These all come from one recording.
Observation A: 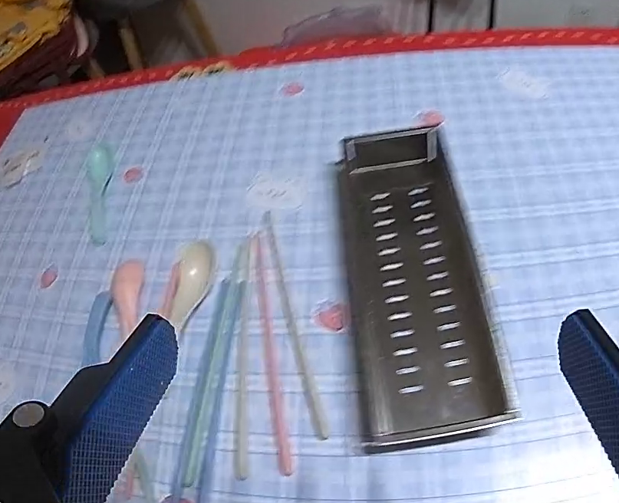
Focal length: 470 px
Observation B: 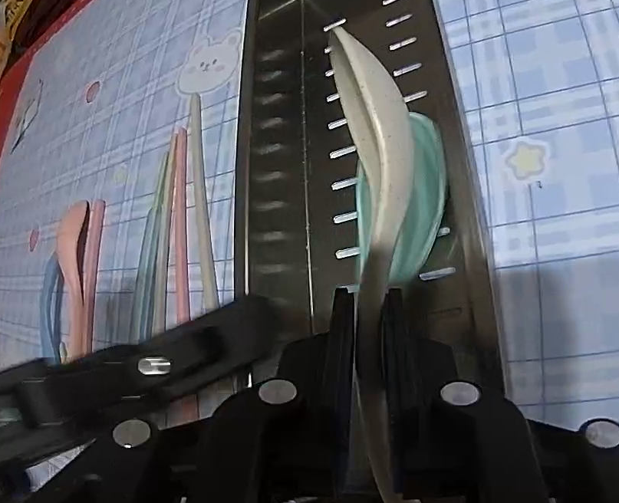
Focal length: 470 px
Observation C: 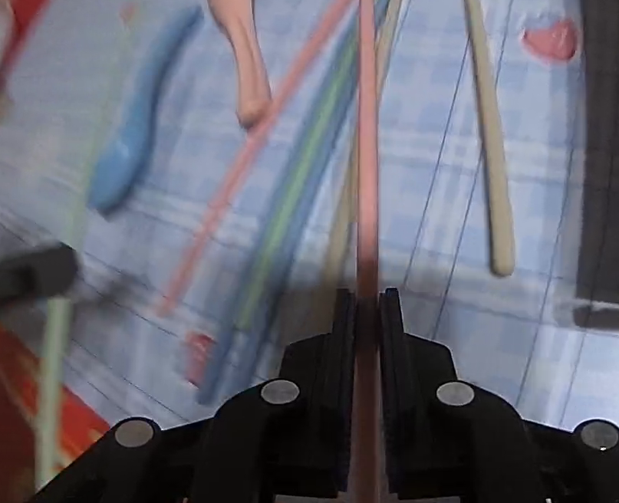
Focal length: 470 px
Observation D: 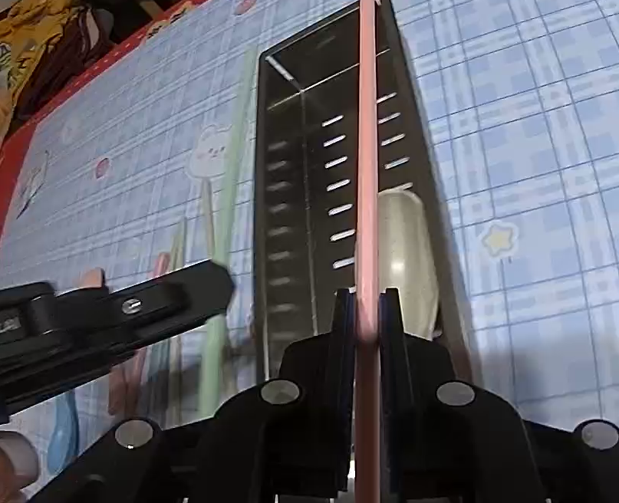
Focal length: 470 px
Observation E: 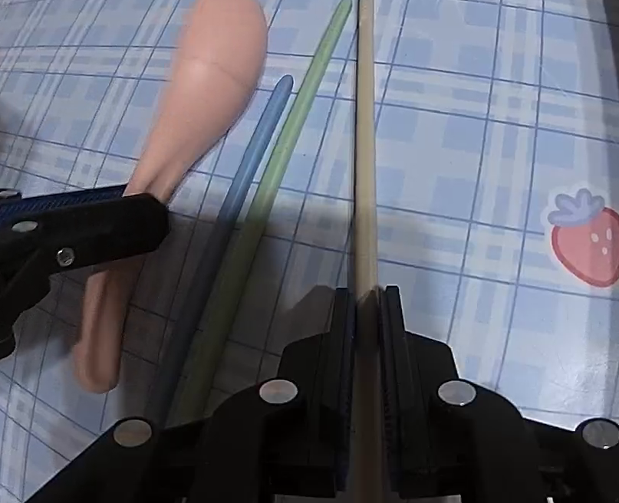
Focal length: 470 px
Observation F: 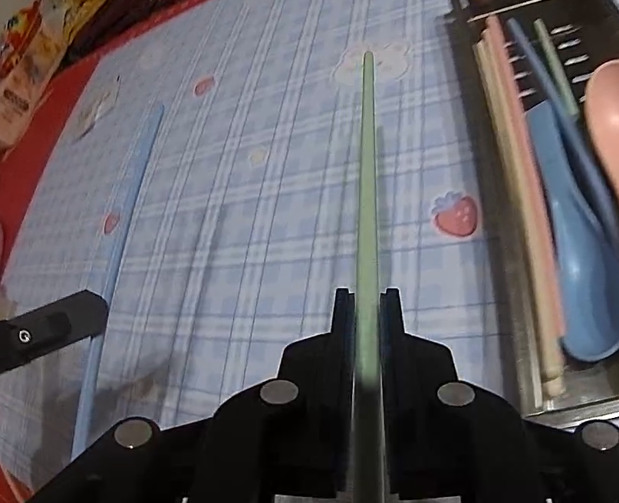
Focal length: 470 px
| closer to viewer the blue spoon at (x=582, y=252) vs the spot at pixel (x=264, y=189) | blue spoon at (x=582, y=252) |
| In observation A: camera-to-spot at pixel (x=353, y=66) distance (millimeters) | 585 |
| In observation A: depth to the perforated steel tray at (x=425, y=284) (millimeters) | 392 |
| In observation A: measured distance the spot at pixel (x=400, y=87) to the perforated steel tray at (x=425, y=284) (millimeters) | 272 |
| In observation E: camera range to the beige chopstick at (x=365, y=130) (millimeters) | 147 |
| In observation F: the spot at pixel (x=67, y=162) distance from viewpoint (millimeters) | 557 |
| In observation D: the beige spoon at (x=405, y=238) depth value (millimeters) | 205 |
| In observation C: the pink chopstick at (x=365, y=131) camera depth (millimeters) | 180 |
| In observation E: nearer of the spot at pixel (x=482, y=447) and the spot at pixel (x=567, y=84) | spot at pixel (x=482, y=447) |
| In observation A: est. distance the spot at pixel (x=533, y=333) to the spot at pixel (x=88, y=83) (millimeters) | 742 |
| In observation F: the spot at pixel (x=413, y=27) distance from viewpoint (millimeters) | 329 |
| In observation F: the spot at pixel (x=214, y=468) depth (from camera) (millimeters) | 69 |
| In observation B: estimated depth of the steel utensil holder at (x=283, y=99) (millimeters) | 225 |
